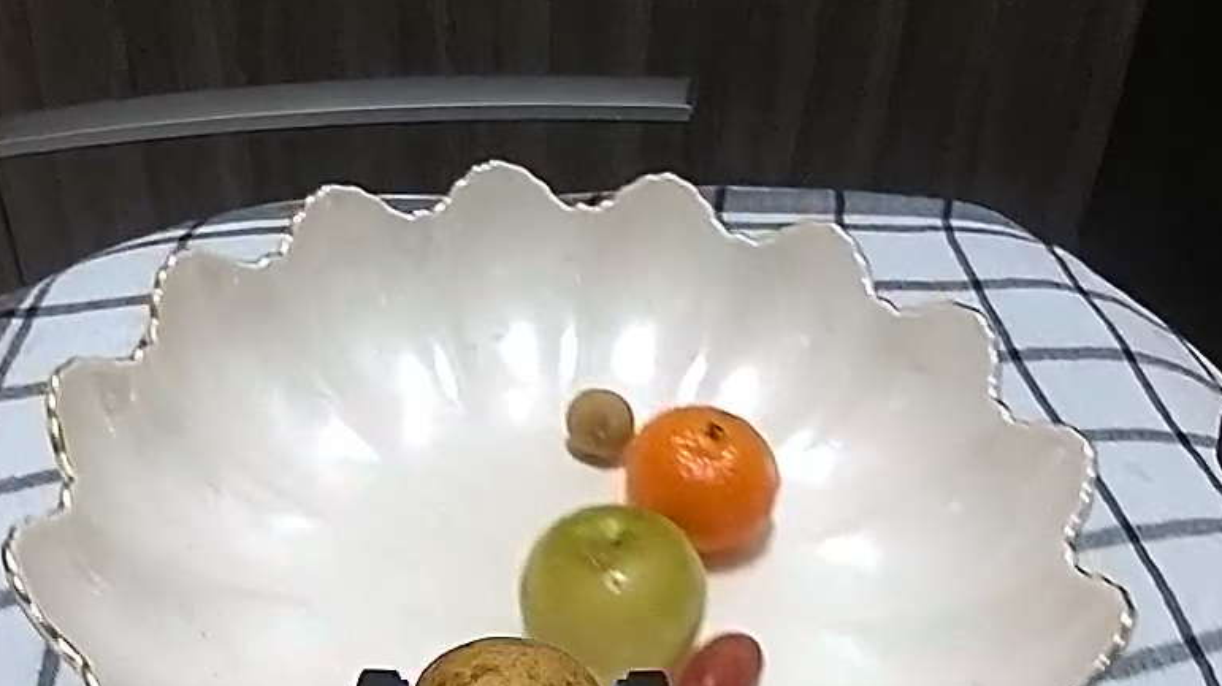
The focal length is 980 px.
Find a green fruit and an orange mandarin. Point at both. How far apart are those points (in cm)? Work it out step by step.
Green fruit: at (614, 588), depth ≈ 22.6 cm
Orange mandarin: at (701, 480), depth ≈ 27.1 cm
Offset in the image plane ≈ 3.8 cm
Depth offset = 27.1 − 22.6 = 4.5 cm
Total distance = √(offset in the image plane² + depth offset²) = √(3.8² + 4.5²) = 5.9 cm
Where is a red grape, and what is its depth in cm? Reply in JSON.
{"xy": [717, 678], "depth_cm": 23.7}
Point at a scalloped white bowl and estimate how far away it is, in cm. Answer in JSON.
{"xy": [270, 485], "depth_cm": 29.3}
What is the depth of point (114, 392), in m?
0.25
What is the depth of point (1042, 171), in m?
0.80
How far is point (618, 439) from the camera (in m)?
0.31
